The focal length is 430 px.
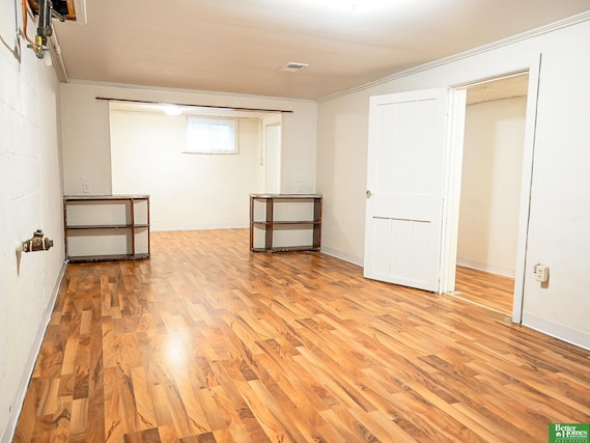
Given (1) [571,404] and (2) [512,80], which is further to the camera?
(2) [512,80]

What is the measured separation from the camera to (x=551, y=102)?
3.27 meters

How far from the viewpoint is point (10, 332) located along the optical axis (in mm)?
1977

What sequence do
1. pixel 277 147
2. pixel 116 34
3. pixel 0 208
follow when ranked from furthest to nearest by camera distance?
pixel 277 147 > pixel 116 34 > pixel 0 208

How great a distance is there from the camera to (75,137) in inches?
219

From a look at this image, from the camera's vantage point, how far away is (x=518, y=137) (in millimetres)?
5167

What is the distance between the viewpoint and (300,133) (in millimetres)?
6743

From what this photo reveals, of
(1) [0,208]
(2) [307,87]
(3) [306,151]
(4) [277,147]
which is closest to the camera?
(1) [0,208]

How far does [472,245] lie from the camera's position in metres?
5.79

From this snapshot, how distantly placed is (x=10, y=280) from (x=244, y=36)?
103 inches

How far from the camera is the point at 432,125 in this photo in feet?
14.1

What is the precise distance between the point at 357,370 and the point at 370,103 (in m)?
3.14

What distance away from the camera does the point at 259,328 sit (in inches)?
130

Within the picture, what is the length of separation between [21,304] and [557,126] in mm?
3712

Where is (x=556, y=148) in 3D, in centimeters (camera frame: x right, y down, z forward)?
(195, -54, 324)

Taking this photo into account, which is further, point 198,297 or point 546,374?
point 198,297

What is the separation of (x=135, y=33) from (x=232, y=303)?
2479mm

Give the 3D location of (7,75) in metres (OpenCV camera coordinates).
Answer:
(-1.42, -0.72, 2.13)

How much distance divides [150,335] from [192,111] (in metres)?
5.96

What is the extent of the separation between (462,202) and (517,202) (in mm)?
794

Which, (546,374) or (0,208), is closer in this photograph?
(0,208)

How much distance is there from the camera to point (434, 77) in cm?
442

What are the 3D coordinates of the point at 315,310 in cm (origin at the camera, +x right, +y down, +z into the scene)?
(18, 78, 376)
